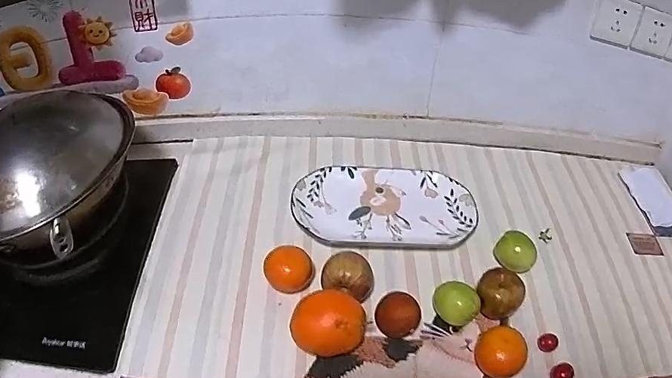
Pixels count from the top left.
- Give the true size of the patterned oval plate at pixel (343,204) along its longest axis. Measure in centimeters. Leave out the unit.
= 28.1
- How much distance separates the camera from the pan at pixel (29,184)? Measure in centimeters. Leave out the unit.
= 48.8
